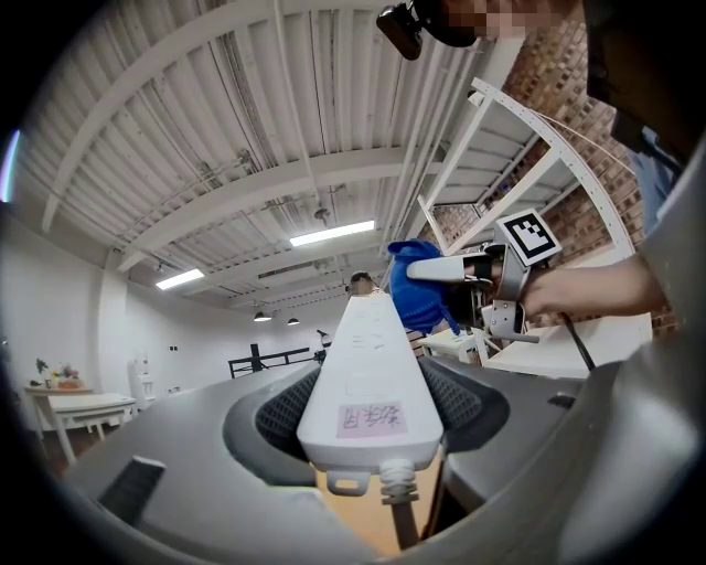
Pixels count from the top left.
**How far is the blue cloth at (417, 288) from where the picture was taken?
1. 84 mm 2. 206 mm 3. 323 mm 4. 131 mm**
2

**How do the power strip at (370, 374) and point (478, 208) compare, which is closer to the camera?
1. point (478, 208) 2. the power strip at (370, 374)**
2

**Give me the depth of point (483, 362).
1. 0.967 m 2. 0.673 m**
1

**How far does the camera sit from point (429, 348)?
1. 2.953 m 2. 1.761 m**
2

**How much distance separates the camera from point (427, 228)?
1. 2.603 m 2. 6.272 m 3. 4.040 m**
1

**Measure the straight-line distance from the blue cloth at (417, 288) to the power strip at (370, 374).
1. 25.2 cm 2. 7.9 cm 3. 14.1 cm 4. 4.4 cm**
3

